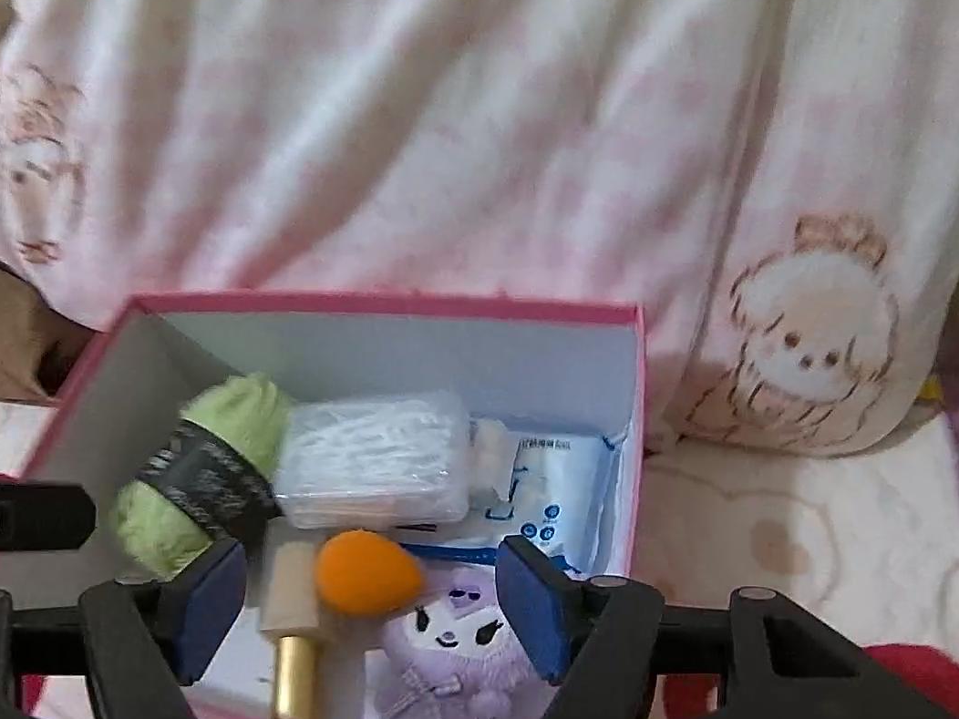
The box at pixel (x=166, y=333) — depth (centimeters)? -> 41.0 centimeters
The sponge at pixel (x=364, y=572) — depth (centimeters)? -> 30.7 centimeters
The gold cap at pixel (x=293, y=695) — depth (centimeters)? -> 29.3 centimeters
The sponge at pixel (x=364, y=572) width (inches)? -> 1.9 inches
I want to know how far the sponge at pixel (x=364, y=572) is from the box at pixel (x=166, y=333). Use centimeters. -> 20.3 centimeters
